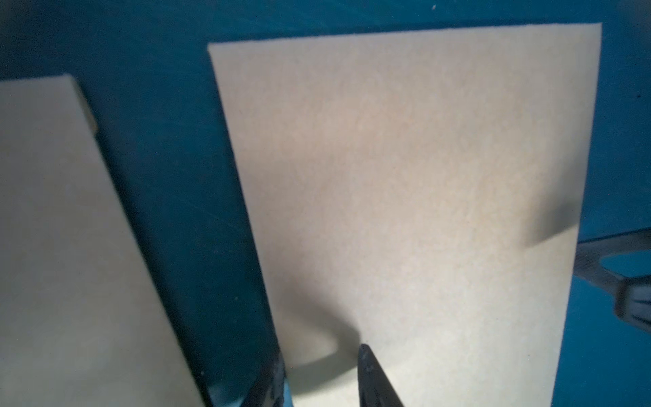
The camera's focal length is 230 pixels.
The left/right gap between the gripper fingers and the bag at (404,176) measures 3.3 cm right.
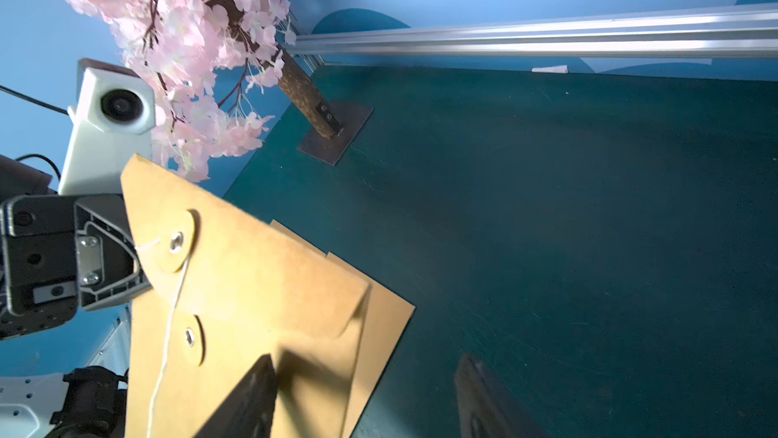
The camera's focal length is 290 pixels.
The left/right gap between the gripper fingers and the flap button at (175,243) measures 8.1 cm left.
